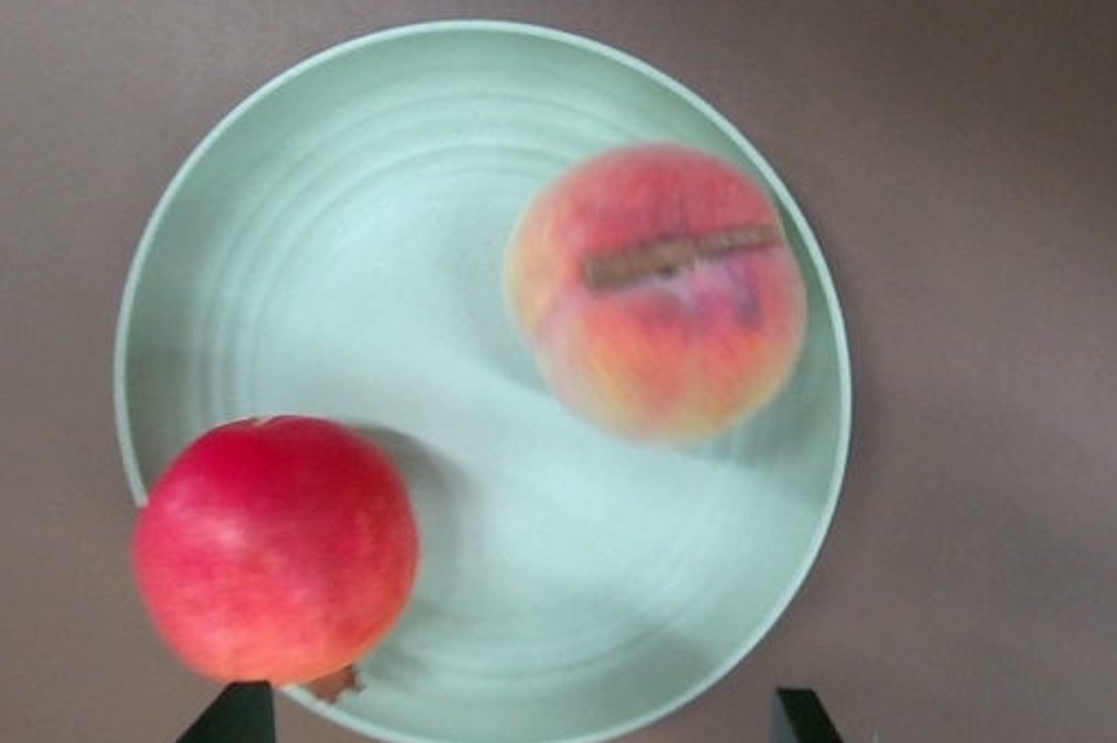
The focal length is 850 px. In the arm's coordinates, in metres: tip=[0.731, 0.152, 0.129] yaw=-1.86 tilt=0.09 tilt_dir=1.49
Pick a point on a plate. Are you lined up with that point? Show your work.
Plate: pixel (339, 262)
Spot straight below the gripper: (584, 523)
Gap right in the picture ~ -0.080 m
Gap up in the picture ~ 0.088 m
Picture right, in the arm's axes = (cos(yaw), sin(yaw)) = (cos(-1.86), sin(-1.86)) = (-0.285, -0.958)
Picture up, in the arm's axes = (-sin(yaw), cos(yaw)) = (0.958, -0.285)
Move = gap right * picture right + gap up * picture up = -0.080 * (-0.285, -0.958) + 0.088 * (0.958, -0.285) = (0.107, 0.052) m
Target = tip + move = (0.731, 0.152) + (0.107, 0.052) = (0.838, 0.204) m
Length of the move = sqrt(0.107**2 + 0.052**2) = 0.119 m
Lined up (within 0.02 m)? 0.119 >= 0.02, so no
